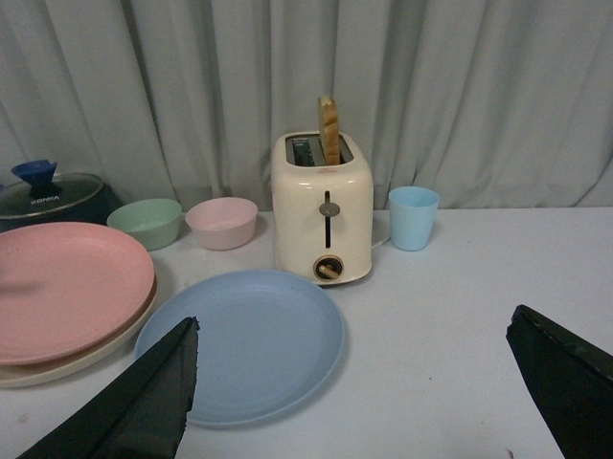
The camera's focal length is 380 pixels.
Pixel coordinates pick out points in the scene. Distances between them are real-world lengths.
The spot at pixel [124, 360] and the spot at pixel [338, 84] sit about 0.471 m from each other.
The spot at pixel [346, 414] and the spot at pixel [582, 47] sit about 0.602 m from each other.
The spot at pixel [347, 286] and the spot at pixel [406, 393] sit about 0.176 m from each other.
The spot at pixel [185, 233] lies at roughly 0.654 m from the camera.
